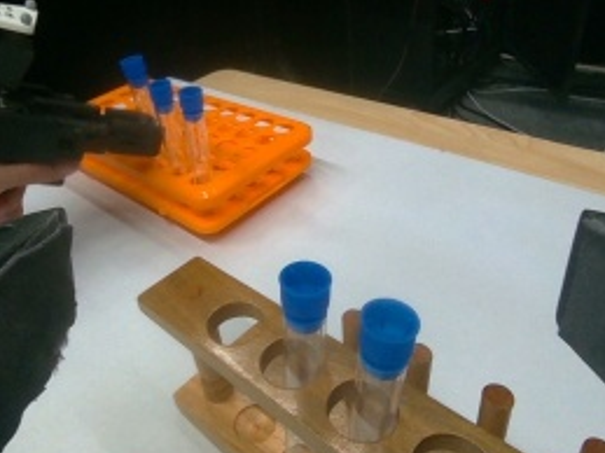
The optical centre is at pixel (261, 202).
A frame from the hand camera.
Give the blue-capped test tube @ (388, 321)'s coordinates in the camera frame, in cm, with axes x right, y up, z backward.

(3.5, -3.3, -14.1)

